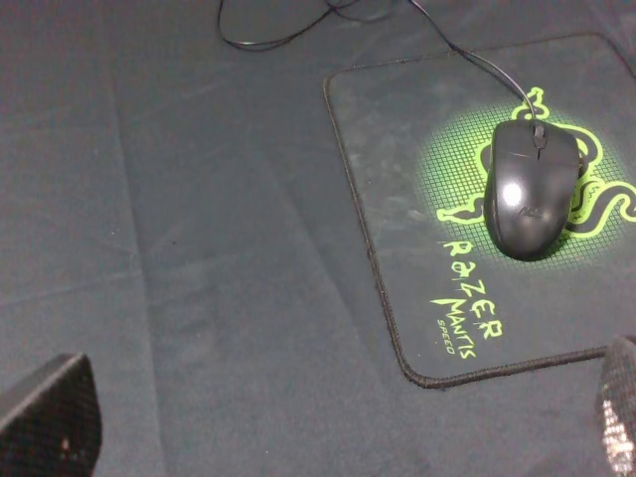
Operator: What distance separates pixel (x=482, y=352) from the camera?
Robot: roughly 14.3 in
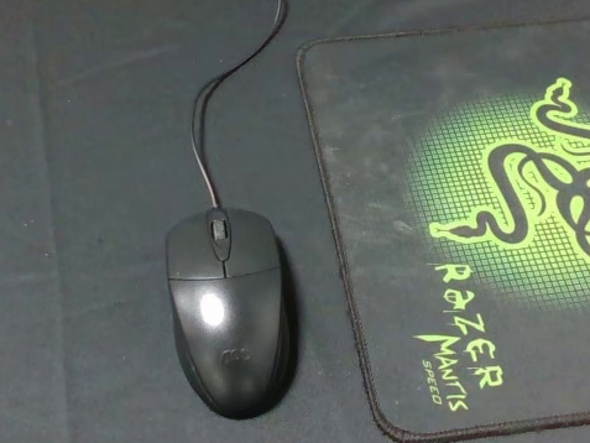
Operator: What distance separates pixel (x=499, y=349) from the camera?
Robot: roughly 14.9 in
